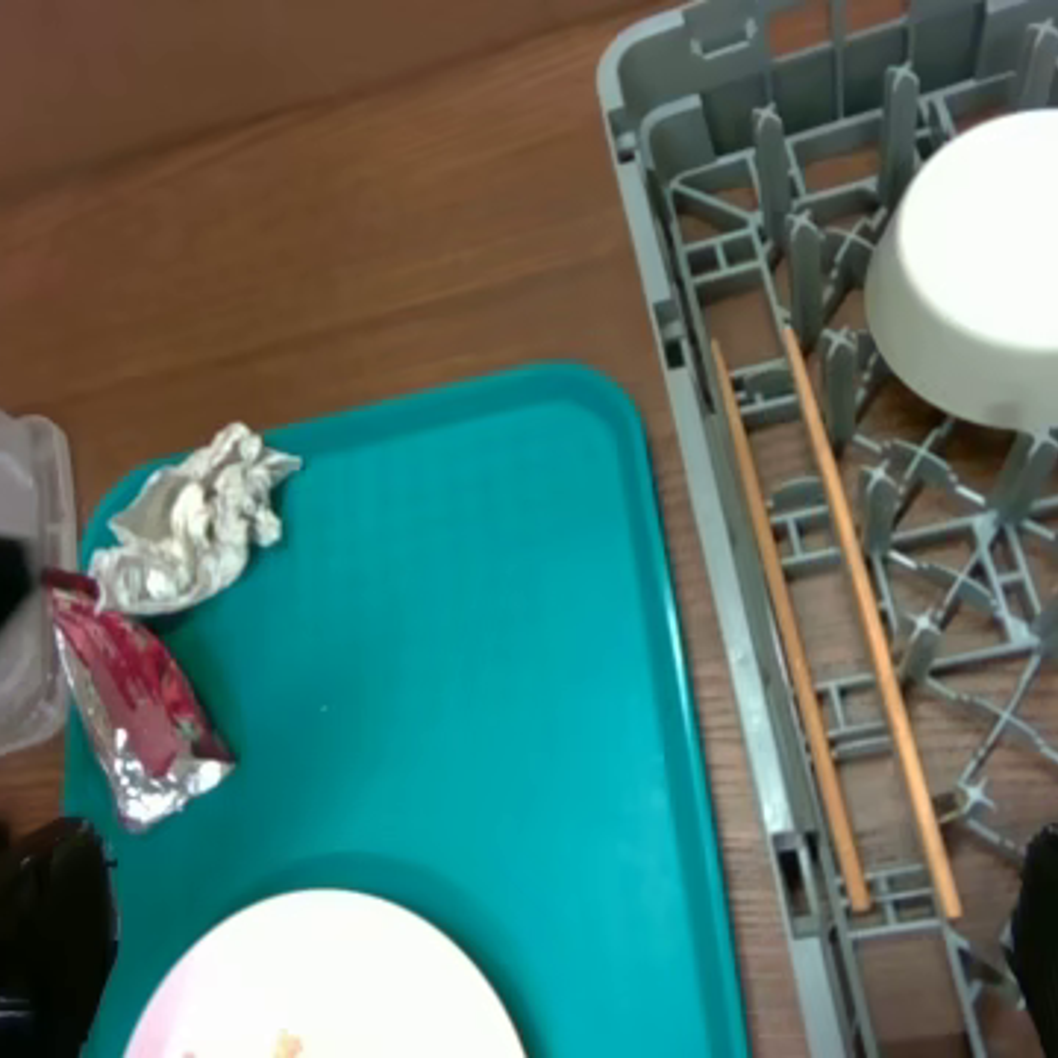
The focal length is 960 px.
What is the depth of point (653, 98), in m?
0.422
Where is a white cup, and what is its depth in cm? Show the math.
Location: (1035, 263)
Endpoints: (1014, 428), (1054, 111)
Span in pixels = √((1054 − 1014)² + (428 − 111)²) = 320 px
Physical span ≈ 11.4 cm
Depth = focal length × physical span ÷ span in pixels = 960 × 11.4 ÷ 320 = 34.2 cm
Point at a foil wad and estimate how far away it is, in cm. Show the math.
Location: (195, 518)
Endpoints: (109, 606), (274, 452)
Span in pixels = √((274 − 109)² + (606 − 452)²) = 226 px
Physical span ≈ 10.8 cm
Depth = focal length × physical span ÷ span in pixels = 960 × 10.8 ÷ 226 = 45.9 cm
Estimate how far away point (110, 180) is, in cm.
61.3
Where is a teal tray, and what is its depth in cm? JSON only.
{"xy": [430, 659], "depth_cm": 44.0}
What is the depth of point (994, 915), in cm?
34.1
